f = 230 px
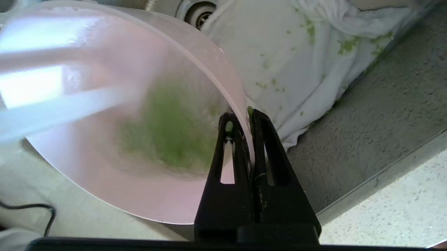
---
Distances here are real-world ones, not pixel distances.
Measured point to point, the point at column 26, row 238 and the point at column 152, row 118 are 0.513 meters apart.
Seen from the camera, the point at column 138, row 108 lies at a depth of 0.157 meters.
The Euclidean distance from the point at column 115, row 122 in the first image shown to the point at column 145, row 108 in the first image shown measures 0.022 meters.
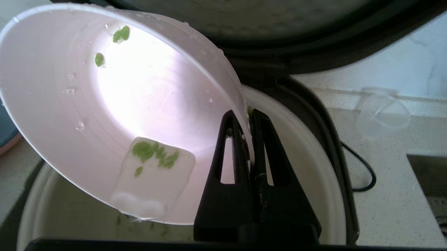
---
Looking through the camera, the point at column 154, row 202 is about 0.153 meters away.
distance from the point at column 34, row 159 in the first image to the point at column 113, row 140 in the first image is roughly 0.325 meters
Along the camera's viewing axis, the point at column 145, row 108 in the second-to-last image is 0.157 meters out.
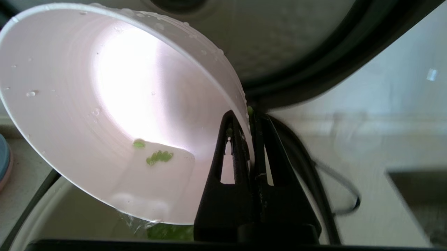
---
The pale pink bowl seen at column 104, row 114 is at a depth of 0.151 meters.
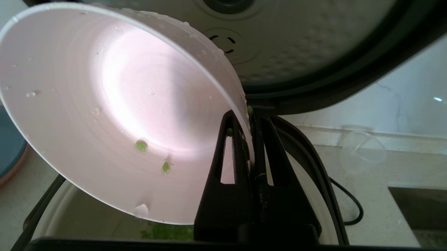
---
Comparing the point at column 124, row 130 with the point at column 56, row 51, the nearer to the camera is the point at column 56, row 51.
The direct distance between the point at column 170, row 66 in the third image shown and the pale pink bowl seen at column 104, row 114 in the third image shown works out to 0.057 meters.
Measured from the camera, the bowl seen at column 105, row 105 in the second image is 0.154 meters away.
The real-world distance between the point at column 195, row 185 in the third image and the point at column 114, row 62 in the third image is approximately 0.093 meters.
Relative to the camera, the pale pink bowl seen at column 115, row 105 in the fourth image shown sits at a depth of 0.154 meters.
